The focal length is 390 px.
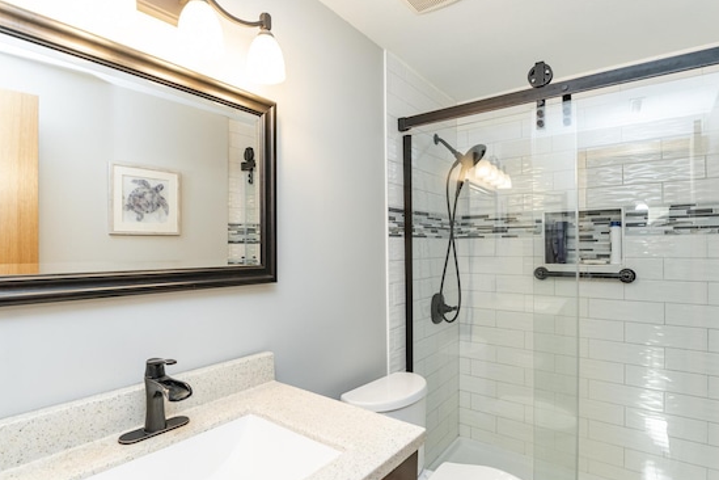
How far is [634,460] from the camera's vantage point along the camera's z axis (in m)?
2.11

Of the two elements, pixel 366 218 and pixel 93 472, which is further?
pixel 366 218

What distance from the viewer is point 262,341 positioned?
1.31 metres

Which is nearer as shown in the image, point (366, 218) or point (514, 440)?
point (366, 218)

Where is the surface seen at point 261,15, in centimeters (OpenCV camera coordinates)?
(-31, -71, 125)

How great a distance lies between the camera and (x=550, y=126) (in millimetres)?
1821

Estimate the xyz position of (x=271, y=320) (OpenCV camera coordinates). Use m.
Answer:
(-0.30, 0.28, 1.35)

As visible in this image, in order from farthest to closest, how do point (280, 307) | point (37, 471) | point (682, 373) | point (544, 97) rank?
point (682, 373), point (544, 97), point (280, 307), point (37, 471)

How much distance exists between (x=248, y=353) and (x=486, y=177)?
157 cm

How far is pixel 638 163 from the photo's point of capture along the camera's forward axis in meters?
2.13

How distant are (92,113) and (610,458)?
2784 millimetres

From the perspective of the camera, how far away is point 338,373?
5.35ft

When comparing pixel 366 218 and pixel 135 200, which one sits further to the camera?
pixel 366 218

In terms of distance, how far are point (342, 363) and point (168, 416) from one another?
0.77 metres

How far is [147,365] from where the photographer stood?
0.93m

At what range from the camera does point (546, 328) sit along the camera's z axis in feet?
6.37

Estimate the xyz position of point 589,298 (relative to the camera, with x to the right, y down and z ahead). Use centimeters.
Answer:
(128, 33, 225)

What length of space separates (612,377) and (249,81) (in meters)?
2.33

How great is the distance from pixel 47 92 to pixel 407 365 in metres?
1.86

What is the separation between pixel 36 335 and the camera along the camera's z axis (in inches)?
32.6

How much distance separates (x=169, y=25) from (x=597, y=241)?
2.23 m

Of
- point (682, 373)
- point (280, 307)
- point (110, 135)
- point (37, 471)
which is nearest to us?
point (37, 471)

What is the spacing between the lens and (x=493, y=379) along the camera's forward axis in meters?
2.34
